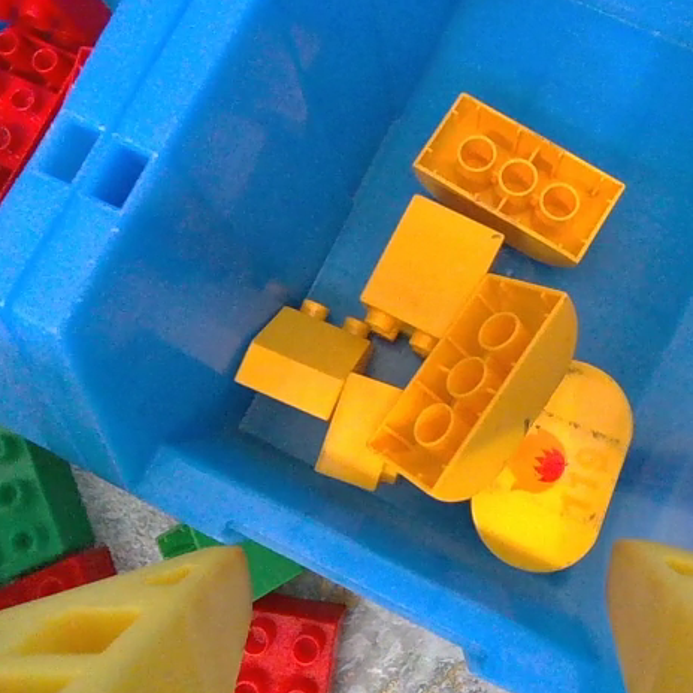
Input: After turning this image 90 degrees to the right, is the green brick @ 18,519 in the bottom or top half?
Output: top
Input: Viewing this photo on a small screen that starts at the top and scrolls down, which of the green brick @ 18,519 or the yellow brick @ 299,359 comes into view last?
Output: the green brick
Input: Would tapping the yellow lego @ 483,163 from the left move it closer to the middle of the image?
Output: no
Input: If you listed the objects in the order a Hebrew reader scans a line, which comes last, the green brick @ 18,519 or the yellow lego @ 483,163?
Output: the green brick
